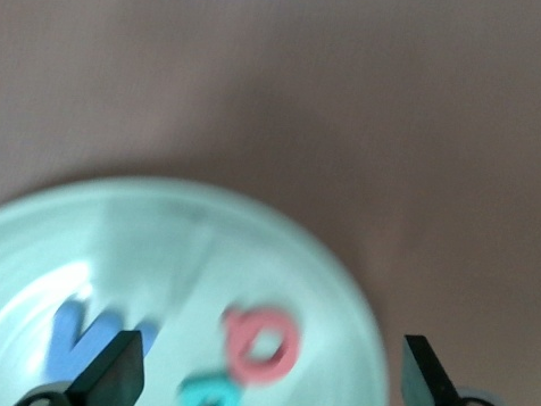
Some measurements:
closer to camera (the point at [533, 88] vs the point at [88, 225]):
the point at [88, 225]
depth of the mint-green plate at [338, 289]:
17.7 cm
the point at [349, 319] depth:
18.2 cm
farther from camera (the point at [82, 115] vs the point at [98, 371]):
the point at [82, 115]
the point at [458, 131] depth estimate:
19.8 cm
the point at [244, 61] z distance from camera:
17.7 cm
